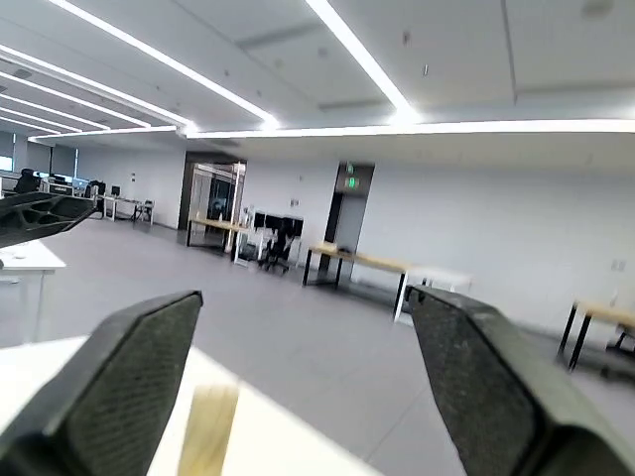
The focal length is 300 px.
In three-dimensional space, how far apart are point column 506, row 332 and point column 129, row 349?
That's roughly 79 millimetres.

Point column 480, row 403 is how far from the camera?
The depth is 64 millimetres.

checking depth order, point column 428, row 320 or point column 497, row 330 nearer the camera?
Point column 497, row 330, I think.

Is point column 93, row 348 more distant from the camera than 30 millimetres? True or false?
True.

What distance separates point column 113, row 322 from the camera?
About 68 millimetres from the camera.

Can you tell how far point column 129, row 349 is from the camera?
63 millimetres, roughly.

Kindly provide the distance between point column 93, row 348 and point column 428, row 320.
~81 millimetres

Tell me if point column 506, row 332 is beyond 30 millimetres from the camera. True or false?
True.

